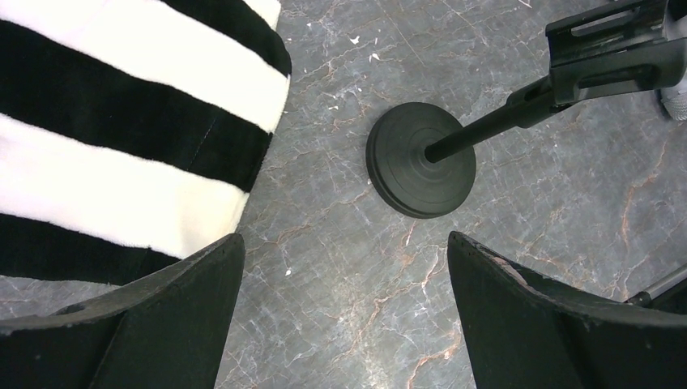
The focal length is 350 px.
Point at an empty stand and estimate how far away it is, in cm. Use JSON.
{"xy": [420, 162], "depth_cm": 31.7}
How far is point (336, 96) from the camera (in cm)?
32.3
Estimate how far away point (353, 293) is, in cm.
29.4
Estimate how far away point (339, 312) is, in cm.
28.8
